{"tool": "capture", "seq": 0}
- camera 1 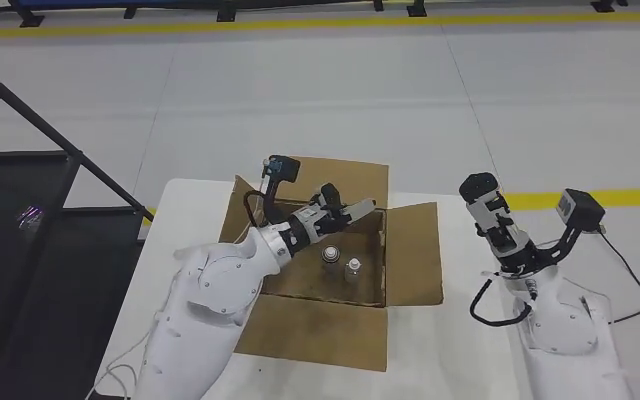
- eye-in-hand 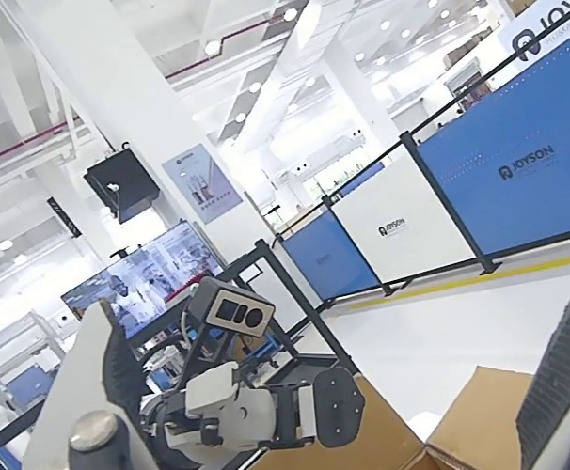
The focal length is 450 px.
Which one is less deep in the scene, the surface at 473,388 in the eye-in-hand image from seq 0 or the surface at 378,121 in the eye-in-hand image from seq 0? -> the surface at 473,388 in the eye-in-hand image from seq 0
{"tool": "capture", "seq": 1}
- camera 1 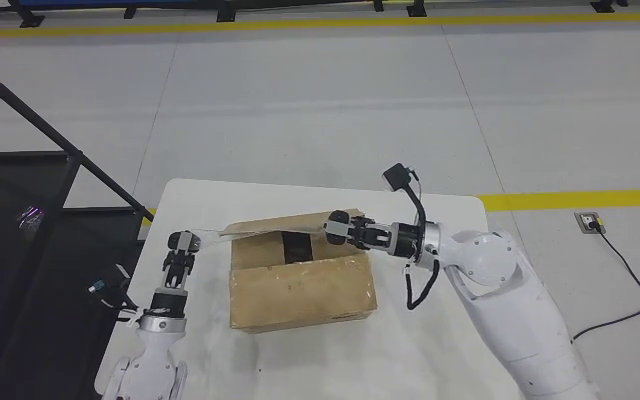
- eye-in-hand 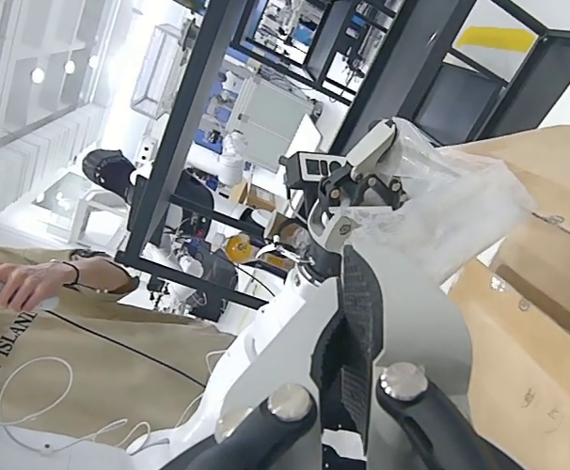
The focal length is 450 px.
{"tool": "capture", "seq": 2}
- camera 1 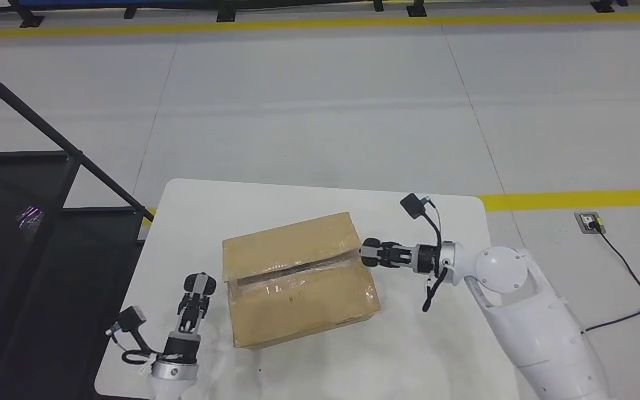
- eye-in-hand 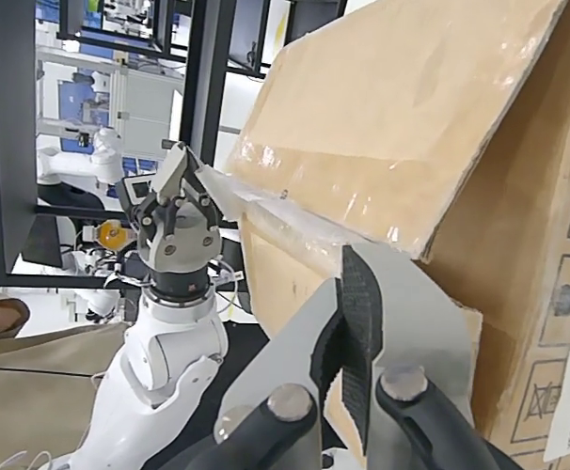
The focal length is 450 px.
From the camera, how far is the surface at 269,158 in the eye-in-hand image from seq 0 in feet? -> 22.9 feet
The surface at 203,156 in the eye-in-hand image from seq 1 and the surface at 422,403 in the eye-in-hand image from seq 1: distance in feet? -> 5.5 feet
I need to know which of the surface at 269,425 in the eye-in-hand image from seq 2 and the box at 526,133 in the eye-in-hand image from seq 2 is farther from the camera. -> the box at 526,133 in the eye-in-hand image from seq 2
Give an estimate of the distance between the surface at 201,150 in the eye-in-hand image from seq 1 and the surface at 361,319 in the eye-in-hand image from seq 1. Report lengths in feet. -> 5.4 feet
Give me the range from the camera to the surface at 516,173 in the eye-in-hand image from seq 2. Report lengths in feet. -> 0.5 feet
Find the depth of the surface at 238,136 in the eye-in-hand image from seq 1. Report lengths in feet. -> 5.9 feet
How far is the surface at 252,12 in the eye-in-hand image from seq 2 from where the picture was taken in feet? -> 5.5 feet
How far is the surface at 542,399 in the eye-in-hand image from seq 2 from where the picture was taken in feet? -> 0.5 feet
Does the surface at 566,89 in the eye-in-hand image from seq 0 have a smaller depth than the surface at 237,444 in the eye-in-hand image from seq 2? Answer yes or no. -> no
